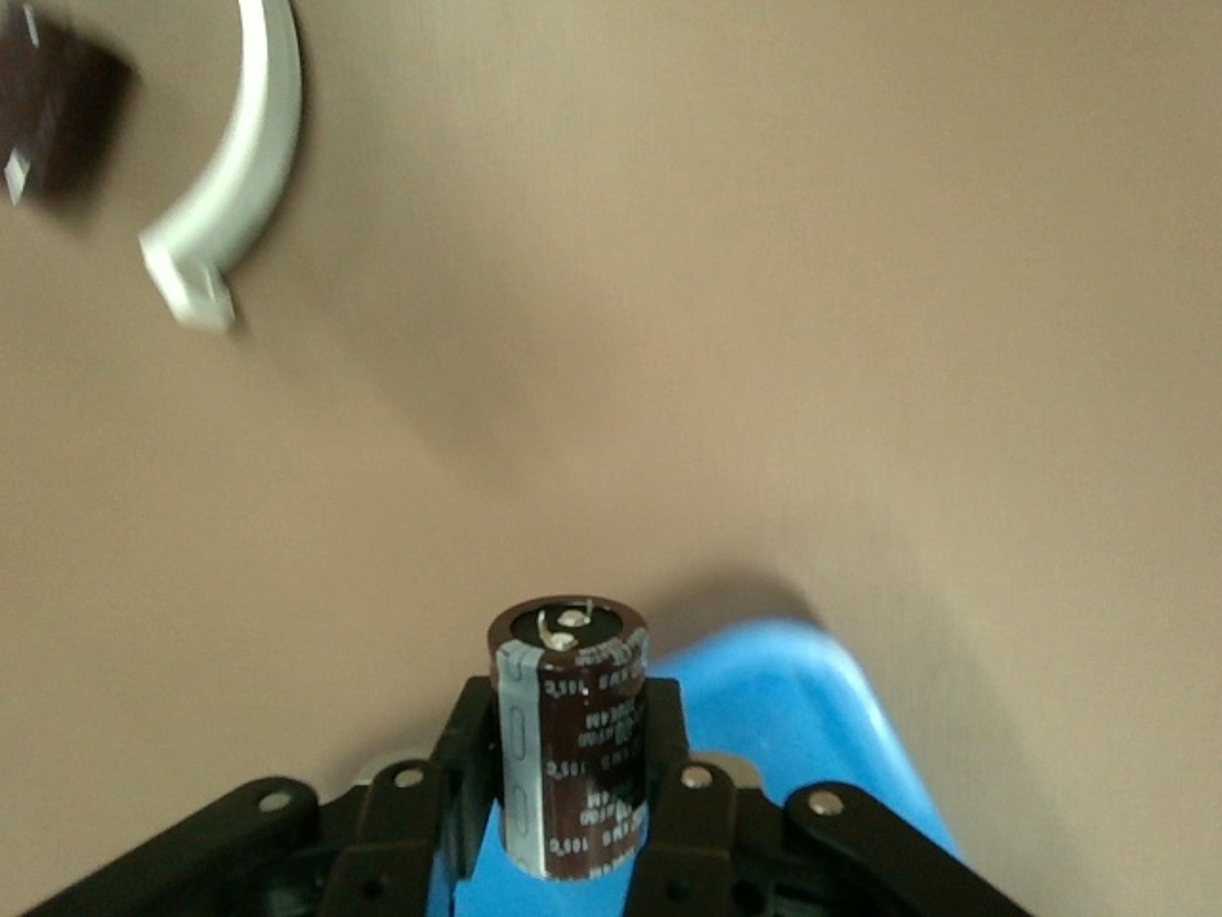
Question: how wide the dark cylindrical capacitor at (566, 650) is?
Answer: 0.025 meters

Question: What's the z-distance of the white curved bracket from the camera?
Answer: 0.250 meters

Question: Give an estimate of the overall length of the dark cylindrical capacitor at (566, 650).
Answer: 0.050 meters

